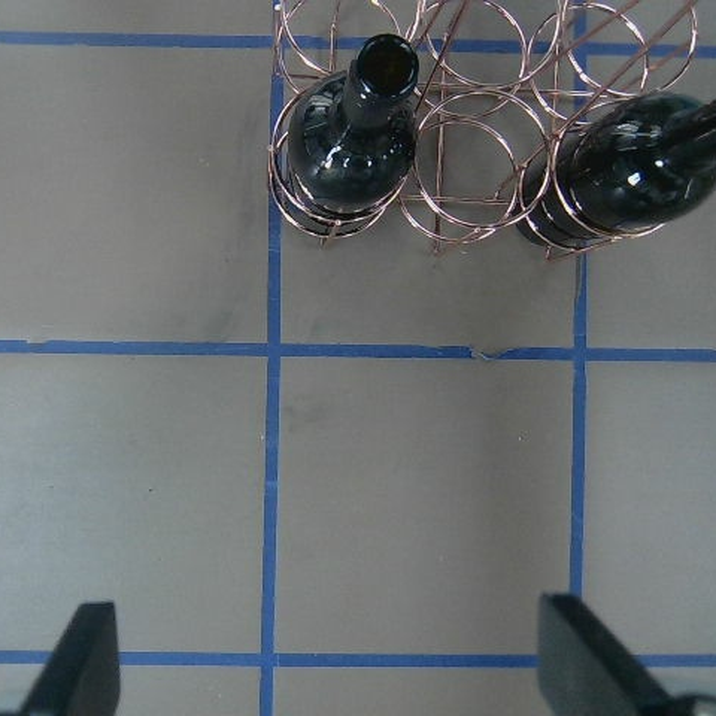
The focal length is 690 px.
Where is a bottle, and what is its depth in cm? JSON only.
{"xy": [645, 164], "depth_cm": 35.8}
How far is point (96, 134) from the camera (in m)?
0.53
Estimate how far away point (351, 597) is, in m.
0.53
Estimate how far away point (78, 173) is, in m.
0.53
